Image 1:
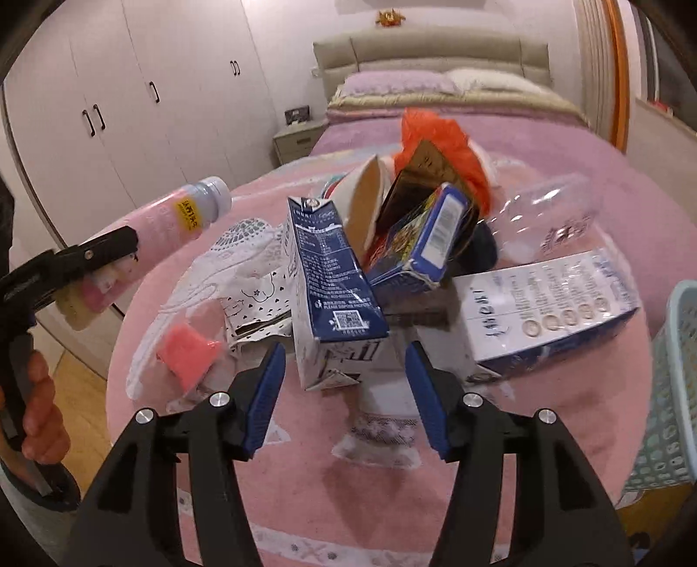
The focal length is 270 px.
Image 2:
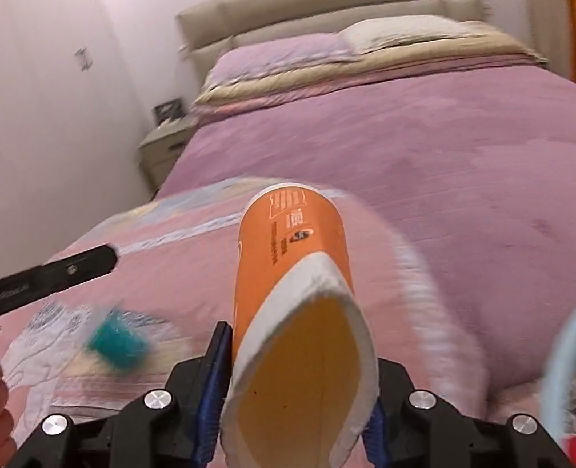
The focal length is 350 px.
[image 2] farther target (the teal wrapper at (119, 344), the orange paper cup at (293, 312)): the teal wrapper
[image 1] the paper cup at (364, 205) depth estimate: 17.9 centimetres
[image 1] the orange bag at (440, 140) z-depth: 17.8 centimetres
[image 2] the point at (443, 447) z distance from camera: 5.8 centimetres
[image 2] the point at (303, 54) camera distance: 150.3 centimetres
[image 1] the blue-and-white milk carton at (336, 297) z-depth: 12.7 centimetres
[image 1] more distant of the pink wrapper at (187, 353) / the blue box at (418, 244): the pink wrapper
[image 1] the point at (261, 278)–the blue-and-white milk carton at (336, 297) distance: 12.2 centimetres
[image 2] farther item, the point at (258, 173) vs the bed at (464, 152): the point at (258, 173)
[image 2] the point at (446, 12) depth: 170.7 centimetres
